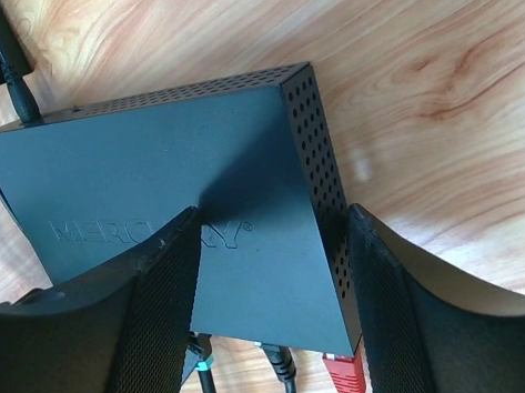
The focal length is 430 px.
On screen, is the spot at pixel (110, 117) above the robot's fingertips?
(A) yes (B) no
(A)
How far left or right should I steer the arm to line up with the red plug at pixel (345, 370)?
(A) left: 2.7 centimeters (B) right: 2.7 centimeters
(B)
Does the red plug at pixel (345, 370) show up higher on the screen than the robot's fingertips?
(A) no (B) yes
(A)
